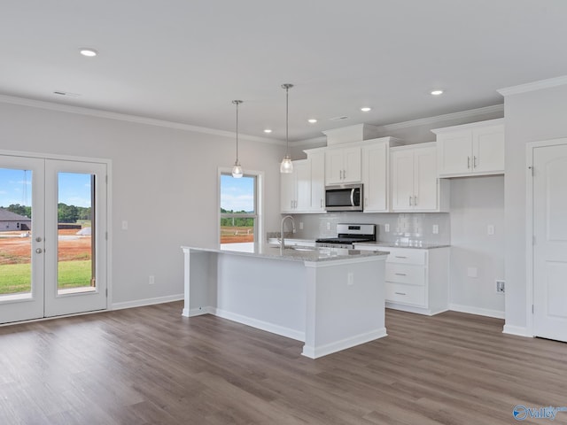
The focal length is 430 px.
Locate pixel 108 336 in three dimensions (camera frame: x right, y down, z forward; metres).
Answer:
(-1.83, 1.29, 4.50)

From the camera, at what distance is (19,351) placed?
3967mm

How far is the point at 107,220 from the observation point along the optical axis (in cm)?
575

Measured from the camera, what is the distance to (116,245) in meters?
5.83

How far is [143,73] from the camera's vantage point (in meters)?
4.18

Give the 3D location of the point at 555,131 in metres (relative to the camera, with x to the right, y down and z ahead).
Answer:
(2.73, -0.81, 4.32)

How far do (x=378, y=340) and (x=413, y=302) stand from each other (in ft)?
4.70

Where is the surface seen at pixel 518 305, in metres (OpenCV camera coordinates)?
(2.49, 0.99, 4.56)

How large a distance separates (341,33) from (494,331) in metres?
3.54

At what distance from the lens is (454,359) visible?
3.74m

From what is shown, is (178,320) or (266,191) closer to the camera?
(178,320)

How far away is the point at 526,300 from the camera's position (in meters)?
4.50

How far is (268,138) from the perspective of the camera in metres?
7.61

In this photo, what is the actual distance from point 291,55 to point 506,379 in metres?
3.13

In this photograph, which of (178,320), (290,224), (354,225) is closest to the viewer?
(178,320)

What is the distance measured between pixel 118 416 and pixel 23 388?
3.17 ft

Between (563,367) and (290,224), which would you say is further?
(290,224)

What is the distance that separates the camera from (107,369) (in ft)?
11.5

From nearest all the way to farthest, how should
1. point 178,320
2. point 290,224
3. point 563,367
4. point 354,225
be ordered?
point 563,367 → point 178,320 → point 354,225 → point 290,224

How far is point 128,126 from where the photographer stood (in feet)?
19.6

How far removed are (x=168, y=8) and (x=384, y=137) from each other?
4039 mm

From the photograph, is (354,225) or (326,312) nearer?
(326,312)

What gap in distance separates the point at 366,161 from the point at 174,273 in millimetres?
3312
